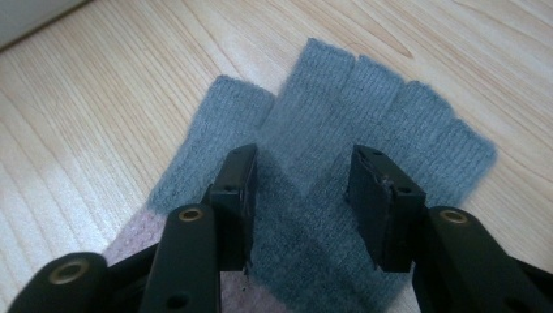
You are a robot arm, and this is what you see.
> By how much does the camera's distance to the spot at (38, 221) exceed its distance to the spot at (404, 252)? Say it as you would aloud.
four centimetres
> Could you estimate how far the spot at (111, 71) is from the camera? Say it as you would aloud.
fourteen centimetres
> What distance separates the spot at (462, 149) from the camera? Say it as you would aloud.
ten centimetres
> Roughly how far is the spot at (511, 61) from the spot at (144, 262) in the actual scene? Say it as you would aloud.
eighteen centimetres
